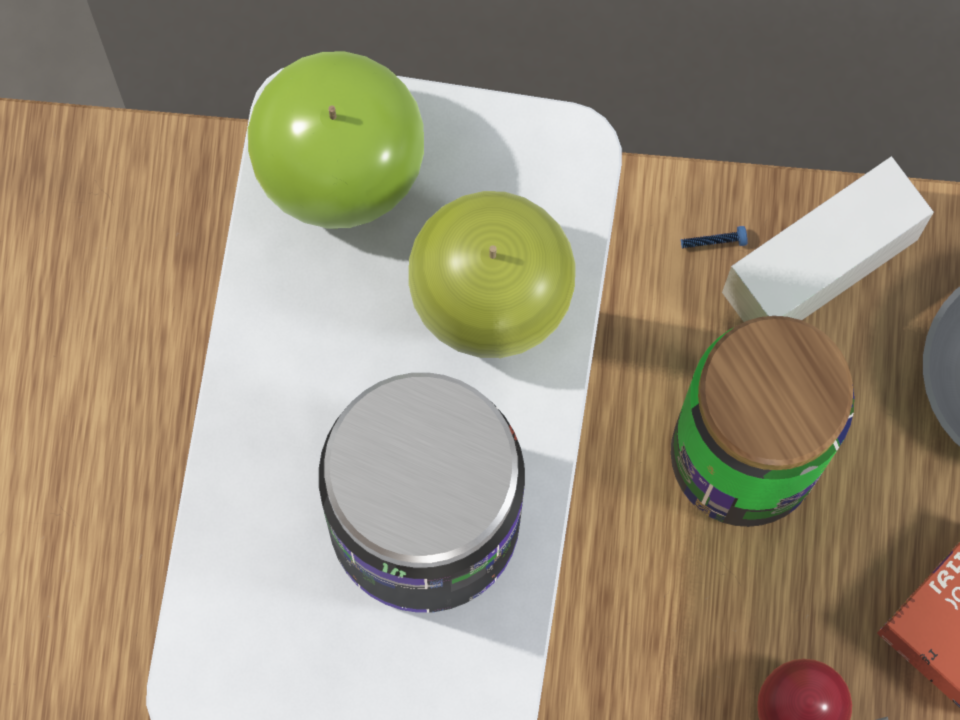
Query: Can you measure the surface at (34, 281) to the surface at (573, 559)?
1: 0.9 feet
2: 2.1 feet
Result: 1
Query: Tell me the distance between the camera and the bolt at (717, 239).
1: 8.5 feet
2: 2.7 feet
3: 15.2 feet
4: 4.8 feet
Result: 4
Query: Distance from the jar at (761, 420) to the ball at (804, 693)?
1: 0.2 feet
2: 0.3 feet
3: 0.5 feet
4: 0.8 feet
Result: 3
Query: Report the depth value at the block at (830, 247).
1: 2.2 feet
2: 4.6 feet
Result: 2
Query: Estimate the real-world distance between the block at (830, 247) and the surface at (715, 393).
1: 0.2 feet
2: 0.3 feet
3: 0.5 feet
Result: 3
